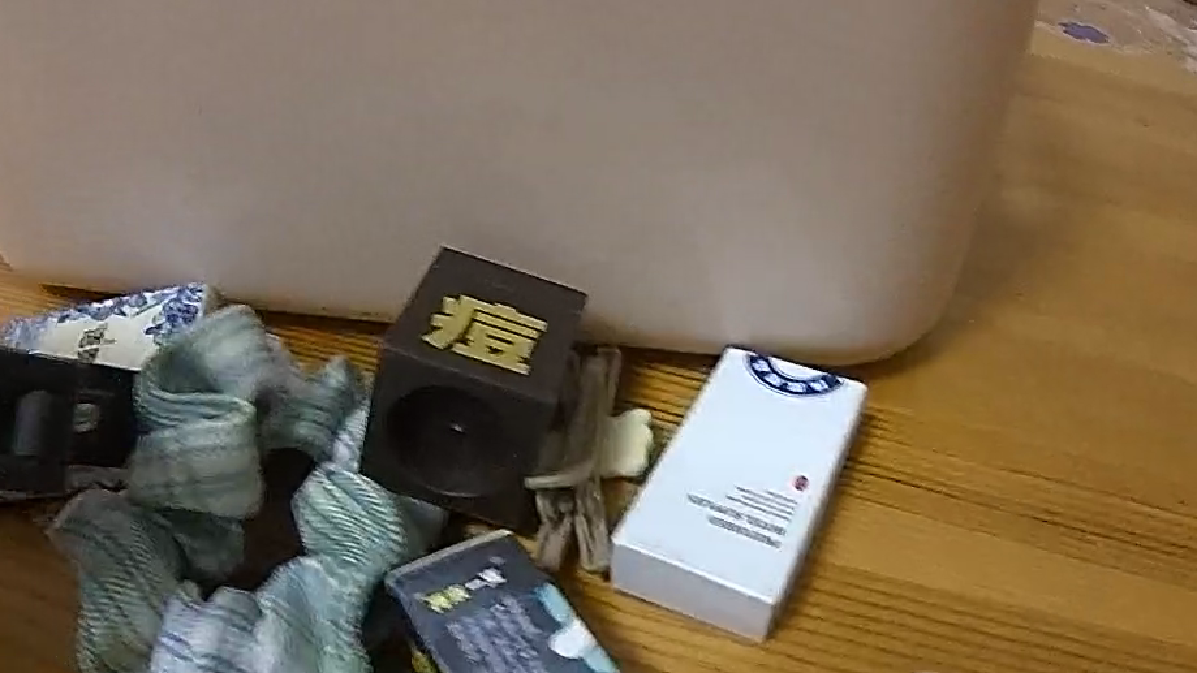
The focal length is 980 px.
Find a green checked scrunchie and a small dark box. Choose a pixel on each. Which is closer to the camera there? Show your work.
Green checked scrunchie: at (172, 654), depth ≈ 14.3 cm
Small dark box: at (476, 359), depth ≈ 16.6 cm
Comparison: 14.3 < 16.6
Closer to the camera: green checked scrunchie
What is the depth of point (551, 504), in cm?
18.2
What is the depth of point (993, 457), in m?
0.208
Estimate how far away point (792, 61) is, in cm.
15.5
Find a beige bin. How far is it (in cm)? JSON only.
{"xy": [679, 37], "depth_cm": 15.3}
